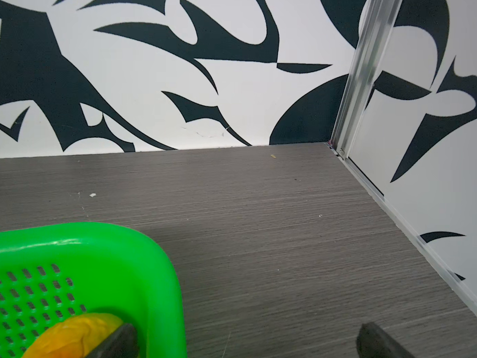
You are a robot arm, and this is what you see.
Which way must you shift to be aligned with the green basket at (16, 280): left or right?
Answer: left
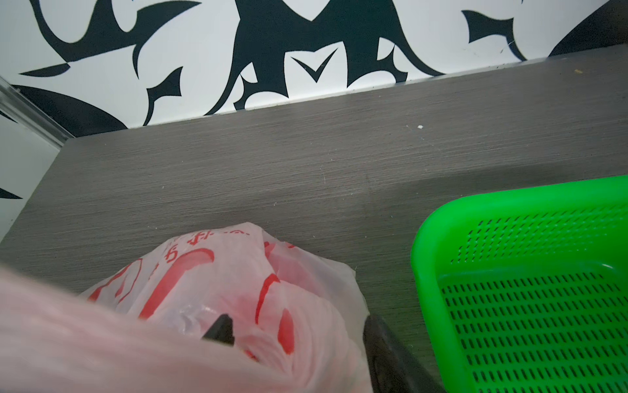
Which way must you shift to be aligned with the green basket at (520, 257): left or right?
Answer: right
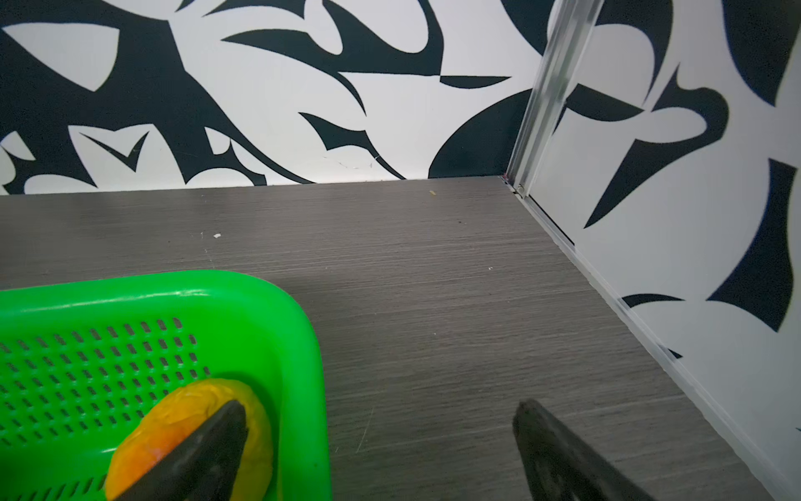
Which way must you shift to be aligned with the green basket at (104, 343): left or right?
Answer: left
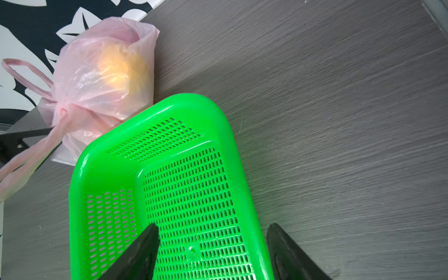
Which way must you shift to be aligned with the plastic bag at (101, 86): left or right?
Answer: left
